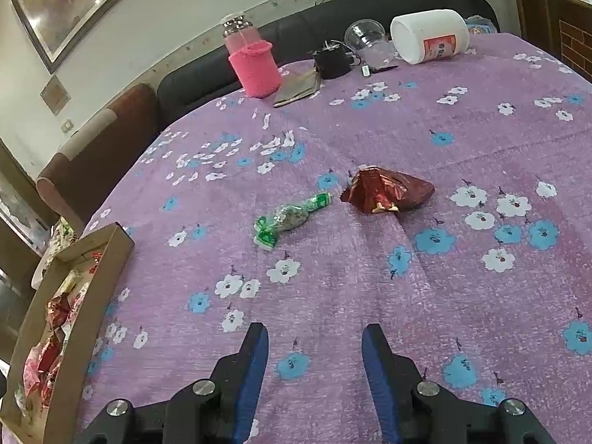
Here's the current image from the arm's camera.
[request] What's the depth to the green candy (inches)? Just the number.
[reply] 9.3
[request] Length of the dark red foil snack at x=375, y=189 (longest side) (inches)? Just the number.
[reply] 2.1
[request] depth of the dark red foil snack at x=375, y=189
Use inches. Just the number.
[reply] 8.1
